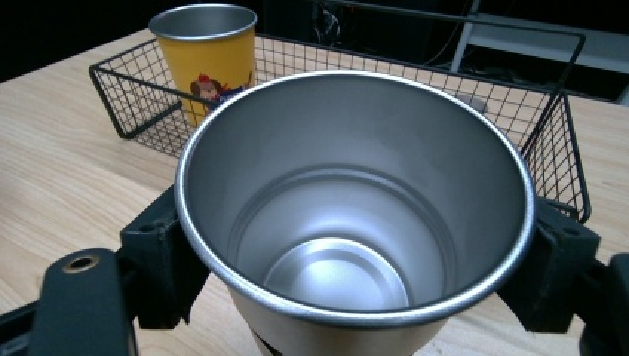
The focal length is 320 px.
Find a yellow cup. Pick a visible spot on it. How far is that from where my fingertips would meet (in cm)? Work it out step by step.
Where the fingertips would meet: at (339, 196), depth ≈ 11.2 cm
Yellow cup: at (193, 46), depth ≈ 23.5 cm
Ahead = object depth - fingertip depth = 23.5 - 11.2 = 12.3 cm
Right of the fingertips ≈ -9.7 cm
Down from the fingertips ≈ -10.2 cm
Total distance = √(ahead² + right² + down²) = √(12.3² + (-9.7)² + (-10.2)²) = 18.7 cm
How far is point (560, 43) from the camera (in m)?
1.37
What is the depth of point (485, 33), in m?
1.50
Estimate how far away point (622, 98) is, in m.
1.38
